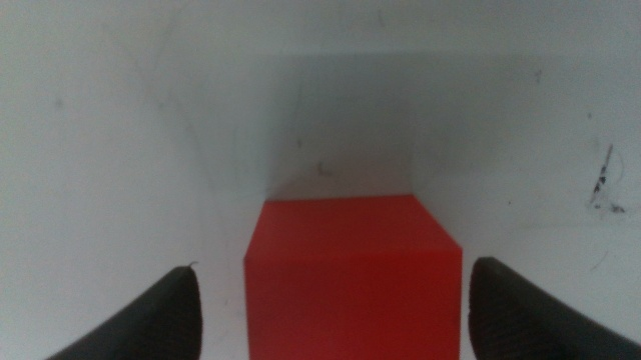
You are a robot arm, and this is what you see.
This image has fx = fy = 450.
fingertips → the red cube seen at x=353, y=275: 0.6 in
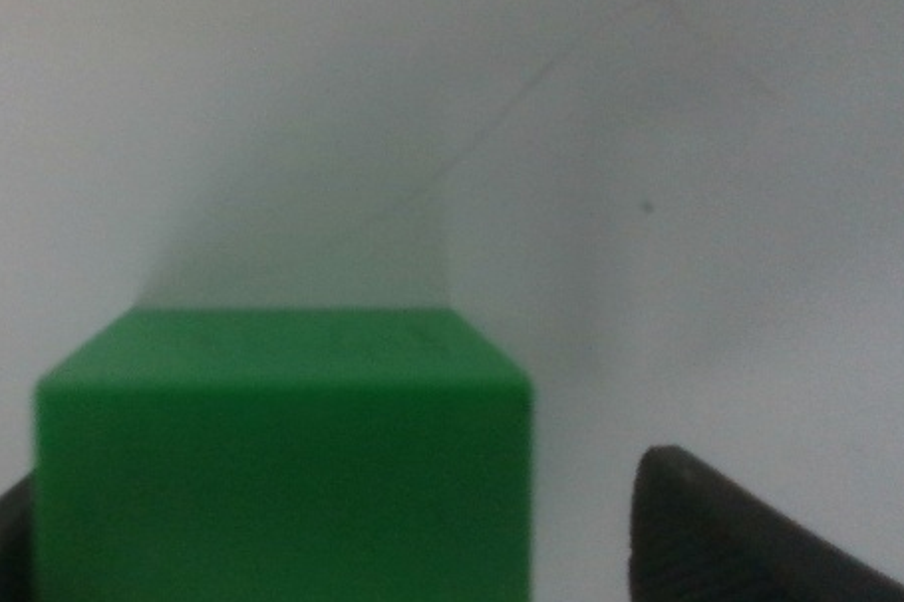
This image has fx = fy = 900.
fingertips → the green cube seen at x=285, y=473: 1.0 in
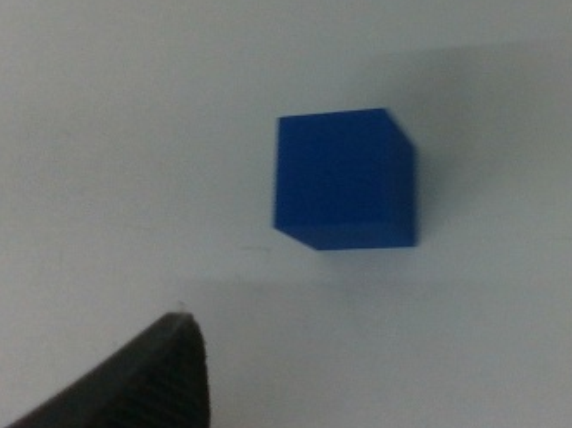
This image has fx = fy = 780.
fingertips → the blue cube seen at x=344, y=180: 8.1 in
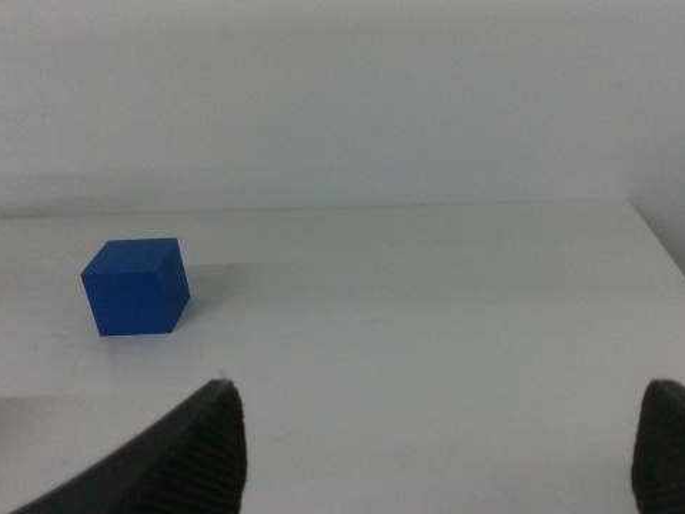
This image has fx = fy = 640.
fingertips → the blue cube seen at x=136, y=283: 14.3 in
